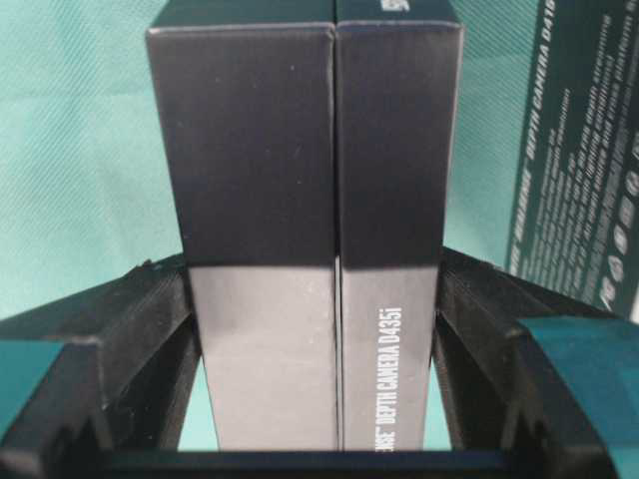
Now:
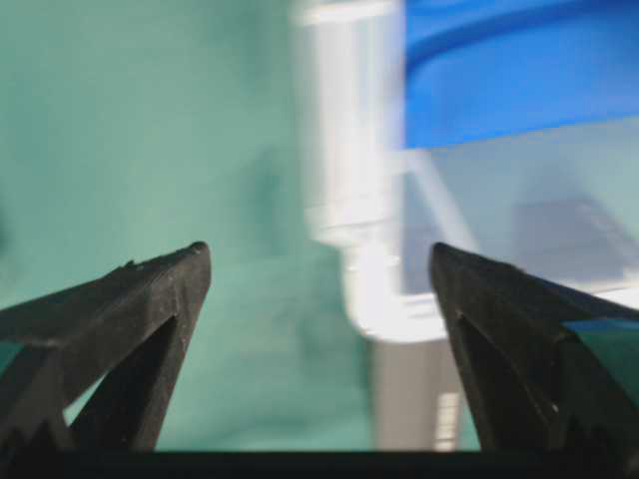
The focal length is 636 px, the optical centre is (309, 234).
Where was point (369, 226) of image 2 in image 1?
out of view
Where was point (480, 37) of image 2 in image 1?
out of view
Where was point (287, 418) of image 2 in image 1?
hidden
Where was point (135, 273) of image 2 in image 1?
on the gripper
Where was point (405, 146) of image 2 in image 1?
out of view
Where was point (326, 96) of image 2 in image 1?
out of view
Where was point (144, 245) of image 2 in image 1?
out of view
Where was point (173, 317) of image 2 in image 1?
on the gripper
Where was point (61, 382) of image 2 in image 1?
on the gripper
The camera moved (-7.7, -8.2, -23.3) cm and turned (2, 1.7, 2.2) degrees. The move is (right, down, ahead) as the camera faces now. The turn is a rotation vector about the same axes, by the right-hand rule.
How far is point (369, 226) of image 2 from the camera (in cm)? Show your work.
In image 1: out of view, so can't triangulate
Depth ≈ 22.6 cm
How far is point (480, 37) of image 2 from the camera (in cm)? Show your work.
In image 1: out of view, so can't triangulate
Depth ≈ 33.5 cm
